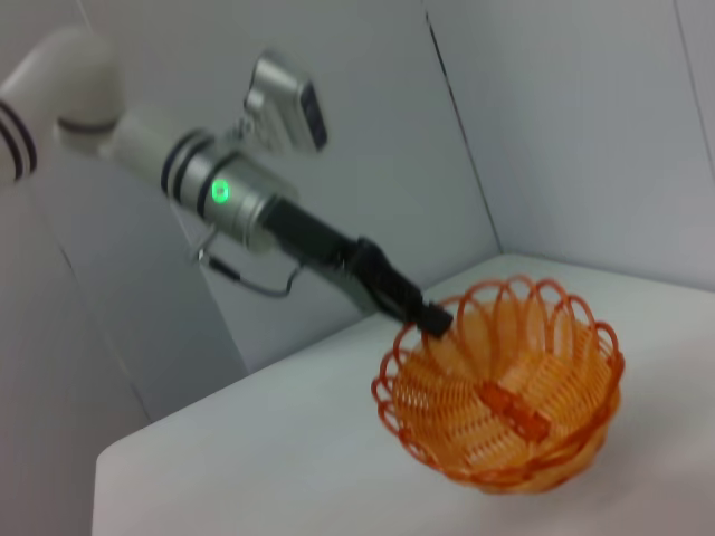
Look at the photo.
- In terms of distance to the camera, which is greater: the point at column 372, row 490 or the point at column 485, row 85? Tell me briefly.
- The point at column 485, row 85 is further away.
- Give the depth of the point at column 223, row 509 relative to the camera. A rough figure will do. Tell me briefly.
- It's roughly 59 cm from the lens.
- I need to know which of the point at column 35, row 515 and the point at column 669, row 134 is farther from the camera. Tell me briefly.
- The point at column 35, row 515 sits farther back.
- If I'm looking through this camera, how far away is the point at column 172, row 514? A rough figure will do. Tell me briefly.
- The camera is 61 cm from the point at column 172, row 514.
